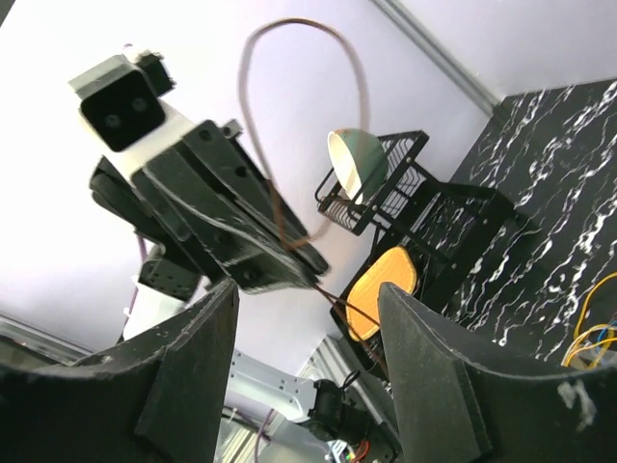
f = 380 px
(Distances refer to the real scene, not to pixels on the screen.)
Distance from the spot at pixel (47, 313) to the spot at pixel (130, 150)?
Approximately 0.792 metres

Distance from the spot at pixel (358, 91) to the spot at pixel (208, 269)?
Approximately 0.742 metres

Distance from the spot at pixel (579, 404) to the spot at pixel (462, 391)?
Approximately 0.025 metres

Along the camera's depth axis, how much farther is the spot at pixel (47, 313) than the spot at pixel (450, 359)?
Approximately 0.752 metres

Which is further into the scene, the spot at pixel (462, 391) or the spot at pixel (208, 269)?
The spot at pixel (208, 269)

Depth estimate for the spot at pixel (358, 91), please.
Approximately 0.868 metres

